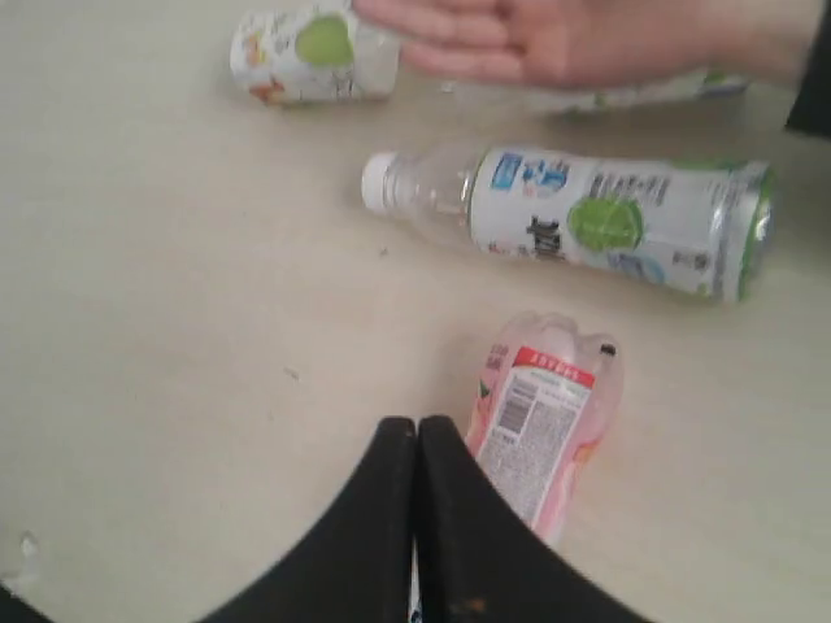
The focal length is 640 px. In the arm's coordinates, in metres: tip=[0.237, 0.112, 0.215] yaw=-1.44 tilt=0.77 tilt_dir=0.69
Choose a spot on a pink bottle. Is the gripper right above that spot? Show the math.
Pink bottle: at (545, 421)
Where the gripper would land: (621, 471)
Error right in the image: about -0.022 m
Error up in the image: about 0.021 m
Image right, in the arm's axes = (cos(yaw), sin(yaw)) = (cos(-1.44), sin(-1.44)) = (0.130, -0.991)
Image up, in the arm's axes = (-sin(yaw), cos(yaw)) = (0.991, 0.130)
Move = error right * image right + error up * image up = -0.022 * (0.130, -0.991) + 0.021 * (0.991, 0.130) = (0.018, 0.025) m
Target = tip + move = (0.237, 0.112) + (0.018, 0.025) = (0.255, 0.137) m
Length of the move = sqrt(0.018^2 + 0.025^2) = 0.031 m
Lined up (within 0.02 m)? 0.031 >= 0.02, so no
